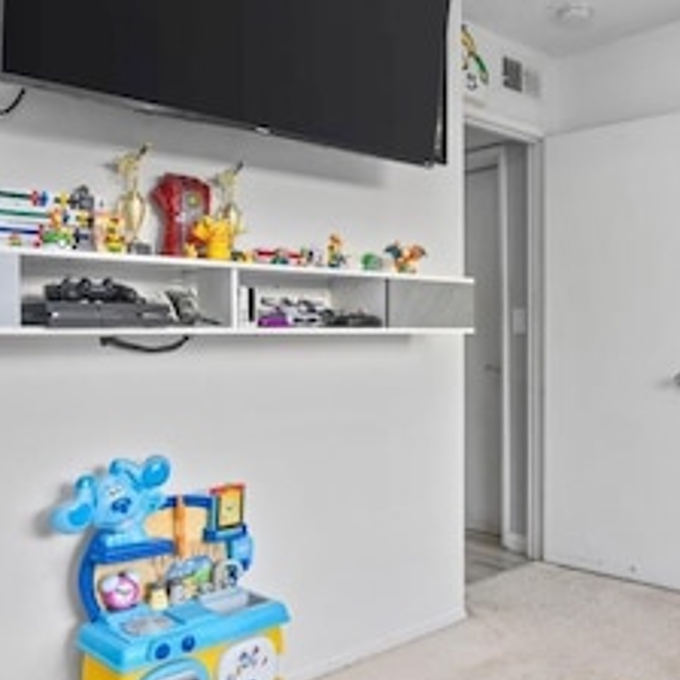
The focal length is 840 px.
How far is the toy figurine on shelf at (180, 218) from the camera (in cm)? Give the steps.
Edges: (180, 173), (180, 256)
Physical size ≈ 21.4 cm
Size in the image = 256 - 173 = 83 px
Distance from the camera = focal length · physical size / size in the image = 840 · 21.4 / 83 = 216.6 cm
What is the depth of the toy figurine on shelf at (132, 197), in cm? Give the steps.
Edges: (132, 149), (127, 249)
Physical size ≈ 24.8 cm
Size in the image = √((132 - 127)² + (249 - 149)²) = 100 px
Distance from the camera = focal length · physical size / size in the image = 840 · 24.8 / 100 = 208.3 cm
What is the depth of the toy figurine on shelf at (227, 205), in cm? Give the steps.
Edges: (233, 164), (232, 248)
Physical size ≈ 23.1 cm
Size in the image = √((233 - 232)² + (248 - 164)²) = 84 px
Distance from the camera = focal length · physical size / size in the image = 840 · 23.1 / 84 = 231.0 cm
